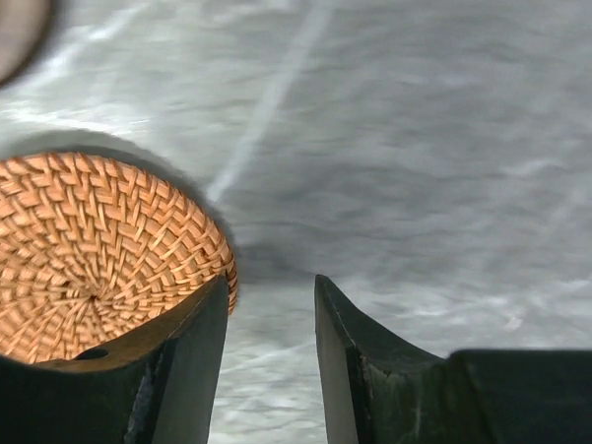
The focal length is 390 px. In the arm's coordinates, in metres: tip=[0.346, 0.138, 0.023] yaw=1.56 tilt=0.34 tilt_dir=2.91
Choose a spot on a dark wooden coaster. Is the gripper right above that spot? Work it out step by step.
Dark wooden coaster: pixel (2, 30)
Where the gripper would land: (269, 269)
Offset right in the picture ≈ -0.067 m
Offset up in the picture ≈ 0.087 m
Picture right, in the arm's axes = (cos(yaw), sin(yaw)) = (cos(1.56), sin(1.56)) = (0.011, 1.000)
Picture up, in the arm's axes = (-sin(yaw), cos(yaw)) = (-1.000, 0.011)
Move = offset right × picture right + offset up × picture up = -0.067 × (0.011, 1.000) + 0.087 × (-1.000, 0.011) = (-0.088, -0.066) m
New position = tip + move = (0.346, 0.138) + (-0.088, -0.066) = (0.258, 0.072) m
Distance to move = √((-0.088)² + (-0.066)²) = 0.110 m
Lined up (within 0.02 m)? 0.110 ≥ 0.02, so no
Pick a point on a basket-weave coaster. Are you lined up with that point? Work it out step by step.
Basket-weave coaster: pixel (83, 245)
Where the gripper would land: (269, 269)
Offset right in the picture ≈ -0.065 m
Offset up in the picture ≈ 0.021 m
Picture right, in the arm's axes = (cos(yaw), sin(yaw)) = (cos(1.56), sin(1.56)) = (0.011, 1.000)
Picture up, in the arm's axes = (-sin(yaw), cos(yaw)) = (-1.000, 0.011)
Move = offset right × picture right + offset up × picture up = -0.065 × (0.011, 1.000) + 0.021 × (-1.000, 0.011) = (-0.022, -0.065) m
New position = tip + move = (0.346, 0.138) + (-0.022, -0.065) = (0.324, 0.073) m
Distance to move = √((-0.022)² + (-0.065)²) = 0.069 m
Lined up (within 0.02 m)? 0.069 ≥ 0.02, so no
